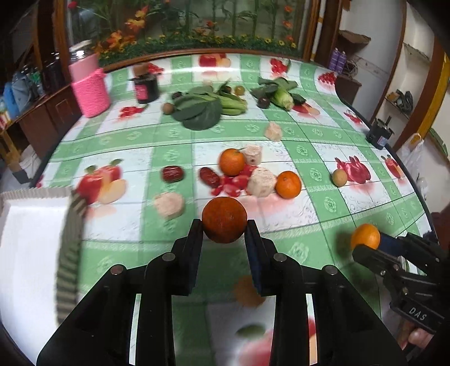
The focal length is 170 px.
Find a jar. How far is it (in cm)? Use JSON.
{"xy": [146, 87], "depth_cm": 29.6}
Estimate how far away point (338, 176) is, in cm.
19.8
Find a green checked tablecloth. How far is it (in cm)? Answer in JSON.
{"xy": [309, 225], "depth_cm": 17.2}
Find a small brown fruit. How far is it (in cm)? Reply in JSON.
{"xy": [339, 177], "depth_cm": 19.7}
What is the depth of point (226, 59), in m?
0.40
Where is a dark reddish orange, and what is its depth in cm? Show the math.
Location: (224, 216)
Endpoints: (224, 196), (224, 243)
Size in the image = 243 - 196 = 47 px
Real size: about 3.2 cm
Depth = focal length * real size / size in the image = 170 * 3.2 / 47 = 11.6 cm
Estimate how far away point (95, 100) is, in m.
0.28
